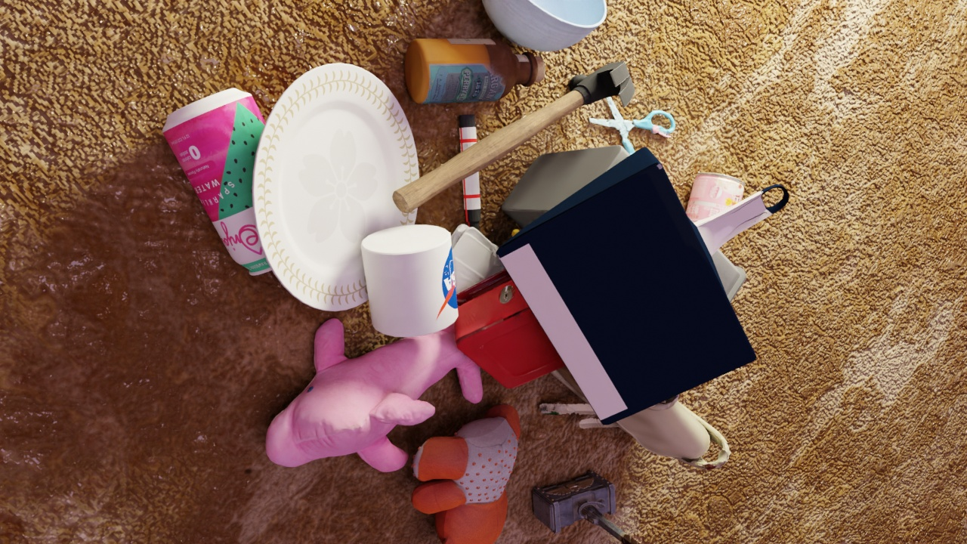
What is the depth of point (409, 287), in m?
0.69
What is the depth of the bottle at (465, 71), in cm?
77.4
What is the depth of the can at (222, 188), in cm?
67.2
